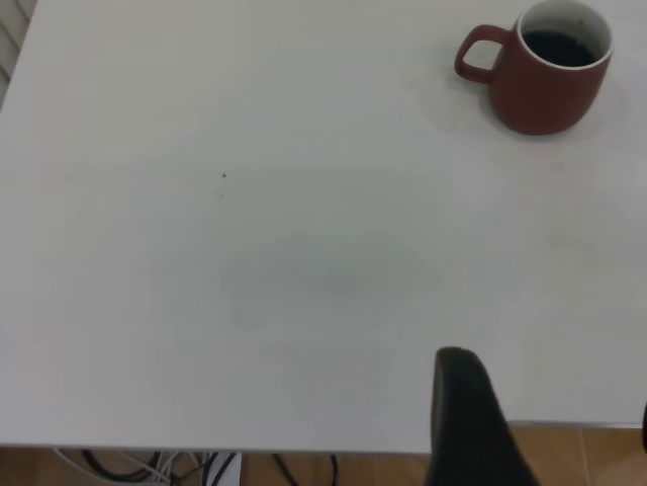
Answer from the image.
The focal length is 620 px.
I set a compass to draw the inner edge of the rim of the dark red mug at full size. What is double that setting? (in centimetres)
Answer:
6.9
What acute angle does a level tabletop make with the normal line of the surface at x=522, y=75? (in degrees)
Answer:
3
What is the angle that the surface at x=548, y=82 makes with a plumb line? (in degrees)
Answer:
2
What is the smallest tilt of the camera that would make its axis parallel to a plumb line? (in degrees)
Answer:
25
